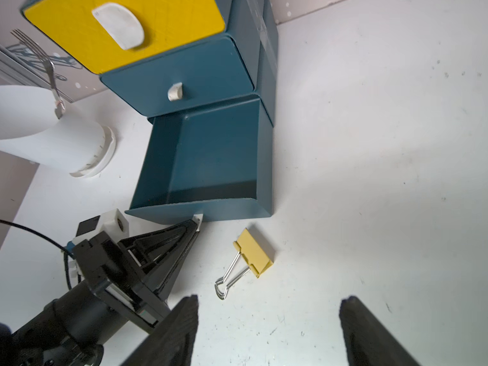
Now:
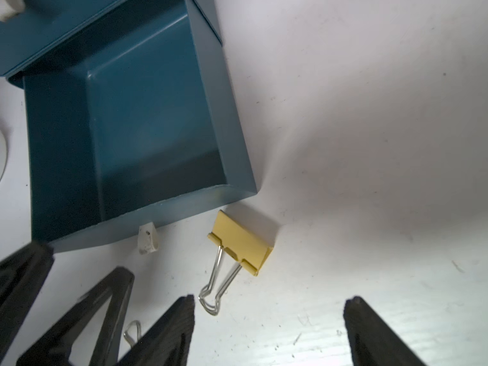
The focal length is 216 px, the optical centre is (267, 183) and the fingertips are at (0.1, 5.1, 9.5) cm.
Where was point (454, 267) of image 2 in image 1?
[386, 307]
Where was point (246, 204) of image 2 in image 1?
[262, 229]
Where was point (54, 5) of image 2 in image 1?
[193, 95]
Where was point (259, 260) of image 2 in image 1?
[261, 267]
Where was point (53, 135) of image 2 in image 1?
[158, 152]
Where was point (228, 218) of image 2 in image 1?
[249, 234]
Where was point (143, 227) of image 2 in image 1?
[196, 215]
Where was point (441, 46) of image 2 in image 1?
[405, 166]
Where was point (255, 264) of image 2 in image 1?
[258, 269]
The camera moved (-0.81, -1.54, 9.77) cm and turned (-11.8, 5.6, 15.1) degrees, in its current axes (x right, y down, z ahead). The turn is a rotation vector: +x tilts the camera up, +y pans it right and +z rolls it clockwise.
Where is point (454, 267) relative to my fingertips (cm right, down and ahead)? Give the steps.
In image 1: (386, 307)
Lens distortion: small
Corrected for the turn = (386, 307) rotated by (11.8, -5.6, -15.1) degrees = (371, 222)
Shift in x = 371 - 454 = -83 px
Pixels from centre = 371 - 267 = 104 px
Depth = (focal length × move right - pixels from centre × move ahead) / shift = (216 × (-0.81) - 104 × 9.77) / (-83) = (-174.96 - 1016.08) / (-83) = -1191.04 / (-83) = 14.3 cm
Right of the camera ≈ 12.4 cm
Down from the camera ≈ 5.2 cm
Offset = (right, down, depth) - fingertips = (12.4, 5.2, 14.3) - (0.1, 5.1, 9.5) = (12.3, 0.1, 4.8) cm
Is that point where the fingertips would close? no
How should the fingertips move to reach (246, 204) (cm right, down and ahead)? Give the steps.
In image 1: (262, 229)
Lens distortion: small, but non-square pixels can throw off triangulation
Depth ≈ 19.2 cm
Right of the camera ≈ -1.9 cm
Down from the camera ≈ 1.7 cm
Offset = (right, down, depth) - fingertips = (-1.9, 1.7, 19.2) - (0.1, 5.1, 9.5) = (-2.0, -3.4, 9.7) cm
Is that point where the fingertips would close? no
